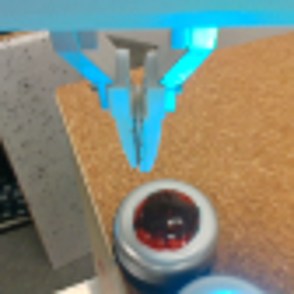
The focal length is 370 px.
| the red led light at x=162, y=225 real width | 0.04 m |
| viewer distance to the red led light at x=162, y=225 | 0.22 m |
